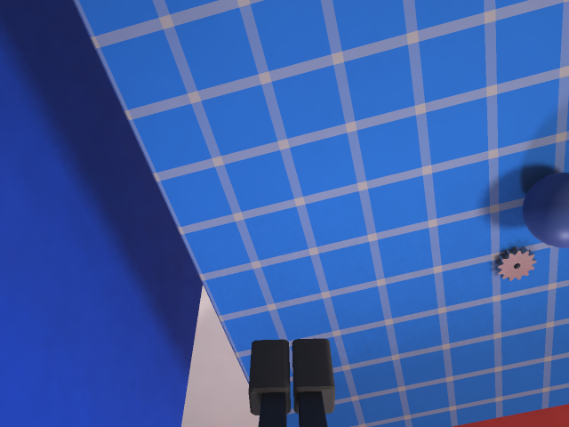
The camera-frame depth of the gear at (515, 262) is 47.9 cm.
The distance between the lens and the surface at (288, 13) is 35.4 cm.
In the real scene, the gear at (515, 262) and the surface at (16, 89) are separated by 57.1 cm, point to point.
